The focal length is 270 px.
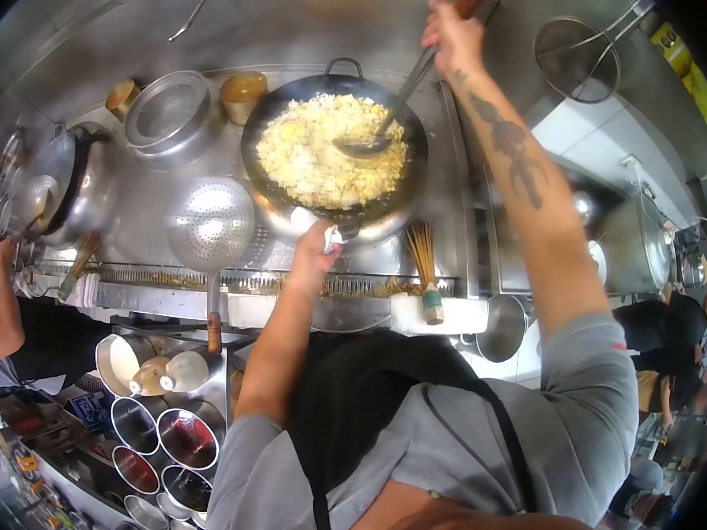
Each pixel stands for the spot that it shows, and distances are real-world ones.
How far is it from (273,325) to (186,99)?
75.8 cm

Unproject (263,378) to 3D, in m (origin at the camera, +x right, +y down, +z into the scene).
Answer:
(-0.128, 0.165, 0.353)

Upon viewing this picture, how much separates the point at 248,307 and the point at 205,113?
0.62m

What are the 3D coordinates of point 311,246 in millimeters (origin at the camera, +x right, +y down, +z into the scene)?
(-73, -32, 472)

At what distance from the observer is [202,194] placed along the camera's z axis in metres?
0.66

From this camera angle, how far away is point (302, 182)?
610mm

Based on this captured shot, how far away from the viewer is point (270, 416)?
321 millimetres

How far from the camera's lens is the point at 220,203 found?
26.88 inches

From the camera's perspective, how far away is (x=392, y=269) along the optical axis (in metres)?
0.80

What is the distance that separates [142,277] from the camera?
0.67 meters

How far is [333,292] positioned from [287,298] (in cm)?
32.6

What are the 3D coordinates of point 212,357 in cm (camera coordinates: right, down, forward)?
(-36.6, 24.3, 61.3)

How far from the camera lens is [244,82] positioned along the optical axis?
2.250ft

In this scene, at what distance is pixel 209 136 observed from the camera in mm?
728

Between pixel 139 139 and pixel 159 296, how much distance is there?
0.52m

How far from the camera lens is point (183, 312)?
24.79 inches

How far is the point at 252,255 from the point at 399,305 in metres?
0.42

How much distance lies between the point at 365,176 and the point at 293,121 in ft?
0.75
